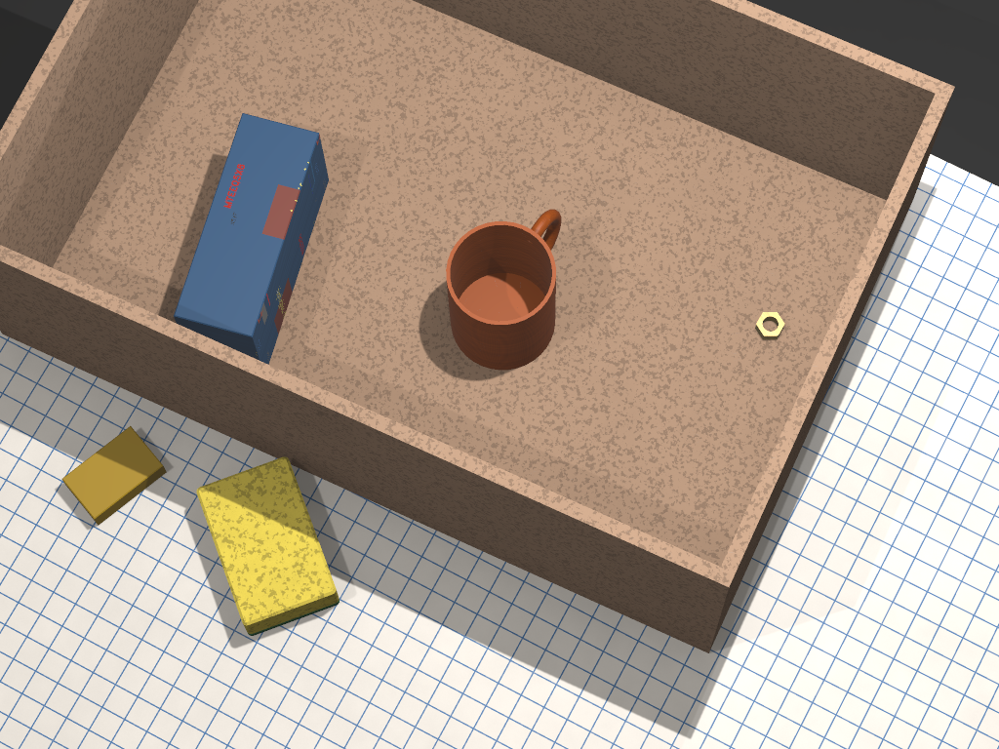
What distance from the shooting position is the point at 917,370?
2050 mm

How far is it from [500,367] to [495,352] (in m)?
0.036

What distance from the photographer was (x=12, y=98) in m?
2.840

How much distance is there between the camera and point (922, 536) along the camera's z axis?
201.0 cm

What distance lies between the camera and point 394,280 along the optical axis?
2075 mm

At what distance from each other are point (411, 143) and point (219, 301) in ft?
0.772

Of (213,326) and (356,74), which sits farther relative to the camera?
(356,74)

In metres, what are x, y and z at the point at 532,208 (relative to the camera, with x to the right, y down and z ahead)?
(0.026, -0.131, 2.091)

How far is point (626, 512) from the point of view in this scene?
6.614 ft

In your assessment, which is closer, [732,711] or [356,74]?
[732,711]

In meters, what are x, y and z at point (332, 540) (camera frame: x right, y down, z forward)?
(-0.127, 0.126, 2.016)

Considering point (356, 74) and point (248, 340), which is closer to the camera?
point (248, 340)

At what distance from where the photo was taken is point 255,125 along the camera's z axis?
2.010 m

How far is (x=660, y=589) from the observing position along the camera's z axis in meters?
1.867

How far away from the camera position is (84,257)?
208.4 centimetres

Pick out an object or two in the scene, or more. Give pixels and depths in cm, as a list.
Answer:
- nut [773,318]: 205.4 cm

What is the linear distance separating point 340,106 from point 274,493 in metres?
0.334

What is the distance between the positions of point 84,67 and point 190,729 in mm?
496
